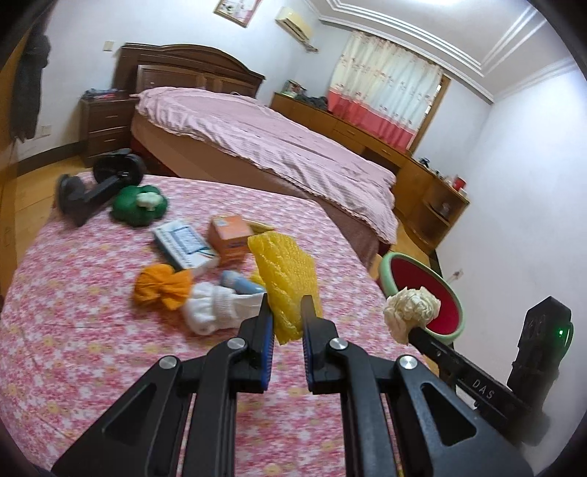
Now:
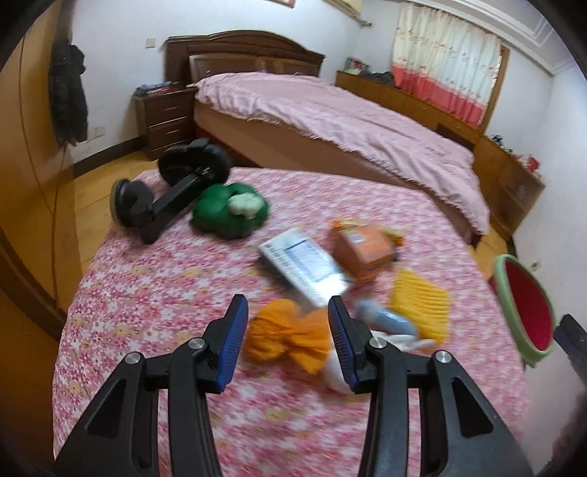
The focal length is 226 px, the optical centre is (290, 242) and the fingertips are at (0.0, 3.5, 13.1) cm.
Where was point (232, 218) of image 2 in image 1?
[137, 209]
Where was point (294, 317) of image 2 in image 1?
[167, 274]
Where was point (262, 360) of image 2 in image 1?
[142, 302]
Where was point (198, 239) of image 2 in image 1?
[113, 225]
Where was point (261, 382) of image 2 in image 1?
[143, 323]
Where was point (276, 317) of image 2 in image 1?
[155, 273]
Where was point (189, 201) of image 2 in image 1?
[110, 197]
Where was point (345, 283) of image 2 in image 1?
[210, 257]
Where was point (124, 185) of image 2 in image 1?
[65, 179]
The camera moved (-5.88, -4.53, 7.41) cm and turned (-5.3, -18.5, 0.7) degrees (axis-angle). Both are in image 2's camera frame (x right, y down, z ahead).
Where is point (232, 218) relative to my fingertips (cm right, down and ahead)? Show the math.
Match in image 1: (137, 209)
Lens distortion: too large to triangulate
Depth by eye: about 24.1 cm
Right of the camera: about -6.4 cm
Down from the camera: about -2.7 cm
Offset = (right, down, depth) - fingertips = (-6.4, -2.7, 24.1) - (0.0, 3.5, 13.1) = (-6.4, -6.2, 11.0) cm
If I closed now, would that point be between the fingertips? no
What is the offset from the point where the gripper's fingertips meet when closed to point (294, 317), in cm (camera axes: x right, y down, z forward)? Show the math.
Match in image 1: (167, 274)
Lens distortion: significant, but it mostly cancels in the depth
Corrected for the turn = (167, 274) rotated by (5.3, 18.5, -0.7) degrees = (251, 251)
Disparity in y = 251 - 317 = -66 px
Pixels from centre = 251 - 242 = 9 px
Depth = (focal length * move down - pixels from centre * move ahead) / disparity = (226 * (-4.53) - 9 * 7.41) / (-66) = (-1023.78 - 66.69) / (-66) = -1090.47 / (-66) = 16.5 cm
Right of the camera: about 0.3 cm
Down from the camera: about 5.7 cm
Offset = (right, down, depth) - fingertips = (0.3, 5.7, 16.5) - (0.0, 3.5, 13.1) = (0.3, 2.2, 3.4) cm
If I closed now, would that point be between the fingertips? no
